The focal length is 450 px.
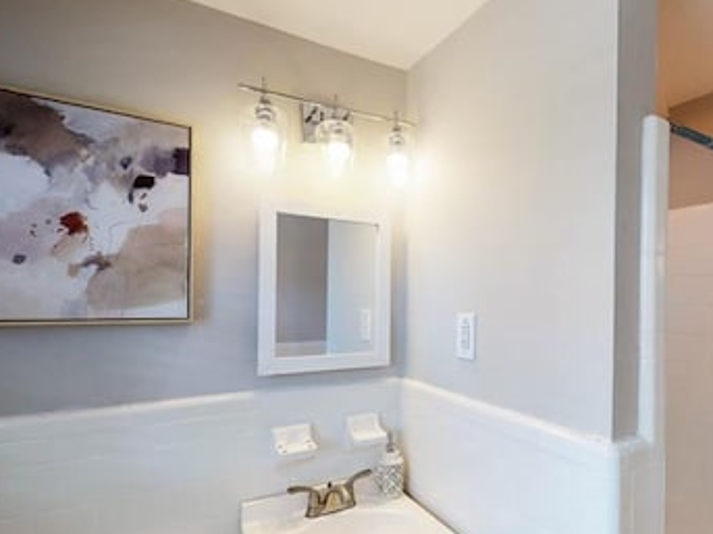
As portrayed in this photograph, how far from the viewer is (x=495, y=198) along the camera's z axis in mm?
1180

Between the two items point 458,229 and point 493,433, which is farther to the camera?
point 458,229

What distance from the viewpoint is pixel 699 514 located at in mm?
1347

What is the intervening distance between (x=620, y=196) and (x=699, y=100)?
1.20 meters

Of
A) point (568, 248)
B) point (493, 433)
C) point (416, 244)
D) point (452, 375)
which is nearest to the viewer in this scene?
point (568, 248)

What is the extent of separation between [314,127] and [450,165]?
449mm

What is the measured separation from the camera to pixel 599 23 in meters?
0.90

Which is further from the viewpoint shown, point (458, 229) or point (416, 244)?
point (416, 244)

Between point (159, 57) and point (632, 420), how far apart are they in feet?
5.08

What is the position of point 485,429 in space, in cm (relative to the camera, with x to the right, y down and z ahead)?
(36, 44, 114)

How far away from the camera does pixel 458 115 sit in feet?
4.51

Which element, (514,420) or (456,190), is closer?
(514,420)

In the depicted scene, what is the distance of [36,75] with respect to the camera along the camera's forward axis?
4.31 feet

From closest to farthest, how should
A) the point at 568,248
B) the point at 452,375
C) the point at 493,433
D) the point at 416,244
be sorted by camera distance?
the point at 568,248 < the point at 493,433 < the point at 452,375 < the point at 416,244

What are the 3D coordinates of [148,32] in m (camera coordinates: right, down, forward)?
(-0.54, -0.64, 1.42)

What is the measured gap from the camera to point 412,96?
5.41 ft

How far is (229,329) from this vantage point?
1427mm

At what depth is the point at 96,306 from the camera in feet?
4.22

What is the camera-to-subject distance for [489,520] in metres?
1.11

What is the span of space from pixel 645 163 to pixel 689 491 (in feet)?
4.30

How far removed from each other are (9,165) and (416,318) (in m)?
1.14

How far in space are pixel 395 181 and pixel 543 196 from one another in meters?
0.66

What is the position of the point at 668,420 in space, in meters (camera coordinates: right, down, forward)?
(1.24, 0.60, 1.52)
